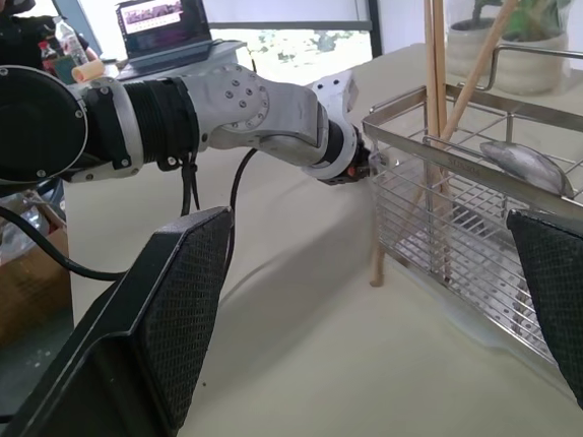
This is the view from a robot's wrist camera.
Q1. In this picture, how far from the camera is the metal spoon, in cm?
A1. 20.0 cm.

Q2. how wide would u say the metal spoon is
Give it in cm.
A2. 1.6 cm.

